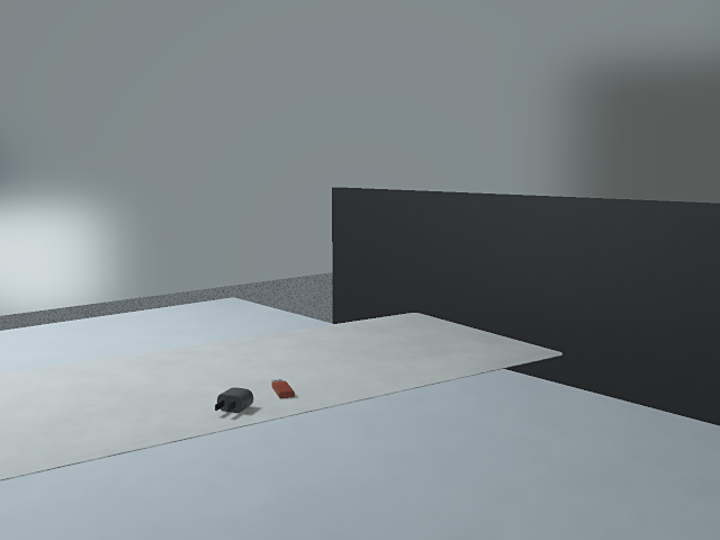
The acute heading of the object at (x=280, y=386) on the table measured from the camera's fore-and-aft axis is 19 deg.
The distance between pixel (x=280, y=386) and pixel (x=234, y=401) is 3 inches.
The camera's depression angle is 9 deg.
